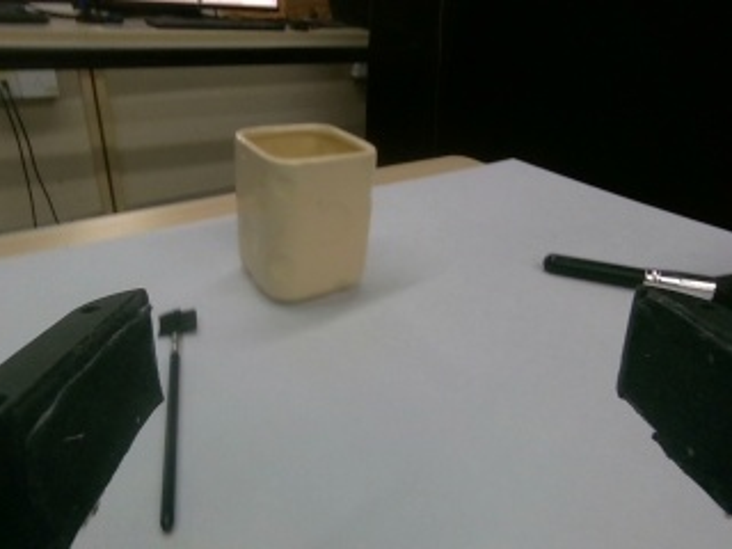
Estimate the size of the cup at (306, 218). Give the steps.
Physical size ~ 13.4 cm
Opposite edges: (306, 124), (306, 298)
Apparent size = 298 - 124 = 174 px
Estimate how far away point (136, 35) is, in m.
1.302
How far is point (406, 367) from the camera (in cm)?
31.1
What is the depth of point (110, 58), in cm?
99.2
